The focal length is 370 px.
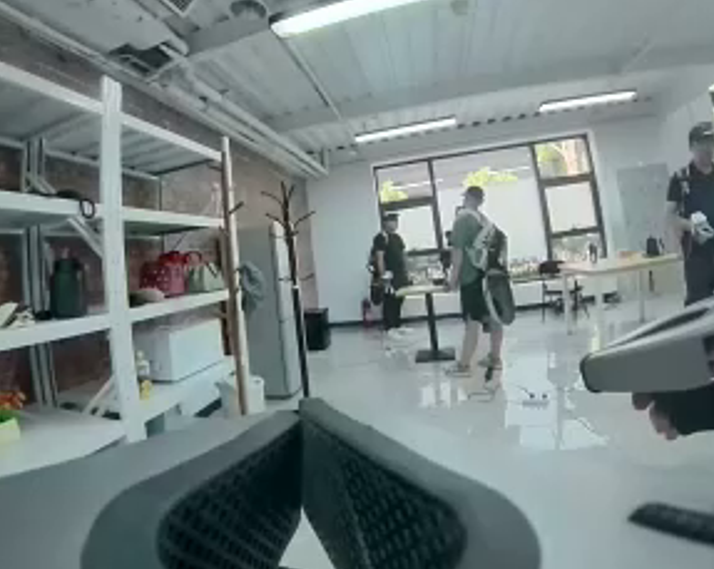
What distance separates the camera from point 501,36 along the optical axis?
2863 mm

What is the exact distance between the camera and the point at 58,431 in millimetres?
1099

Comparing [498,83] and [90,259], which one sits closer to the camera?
[90,259]

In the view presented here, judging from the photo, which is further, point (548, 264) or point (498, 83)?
point (548, 264)

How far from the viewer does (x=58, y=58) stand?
4.712ft

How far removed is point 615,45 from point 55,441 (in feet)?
17.276

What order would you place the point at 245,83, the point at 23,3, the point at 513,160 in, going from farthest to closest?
1. the point at 513,160
2. the point at 245,83
3. the point at 23,3

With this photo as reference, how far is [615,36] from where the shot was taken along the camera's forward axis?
2.940m

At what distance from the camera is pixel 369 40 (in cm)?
271.6

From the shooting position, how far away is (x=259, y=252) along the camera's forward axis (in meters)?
3.036

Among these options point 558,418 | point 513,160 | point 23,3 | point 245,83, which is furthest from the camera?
point 513,160

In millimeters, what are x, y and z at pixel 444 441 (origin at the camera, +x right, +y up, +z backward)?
(528, -933, -2210)

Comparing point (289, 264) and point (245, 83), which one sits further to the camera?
point (245, 83)

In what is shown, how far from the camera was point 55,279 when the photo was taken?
41.26 inches

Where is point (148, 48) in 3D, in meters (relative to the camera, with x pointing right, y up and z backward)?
(-1.212, 1.396, -1.725)

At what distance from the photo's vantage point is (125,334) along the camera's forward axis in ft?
4.199

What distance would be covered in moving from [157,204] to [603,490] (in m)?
2.962

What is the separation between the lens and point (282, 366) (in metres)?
3.053

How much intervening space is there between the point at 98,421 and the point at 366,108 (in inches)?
148.80

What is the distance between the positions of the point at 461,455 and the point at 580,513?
710 mm

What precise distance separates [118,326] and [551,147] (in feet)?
20.596

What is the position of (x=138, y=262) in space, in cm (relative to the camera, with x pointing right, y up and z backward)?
(-139.5, 11.7, -214.4)

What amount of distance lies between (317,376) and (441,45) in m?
3.327
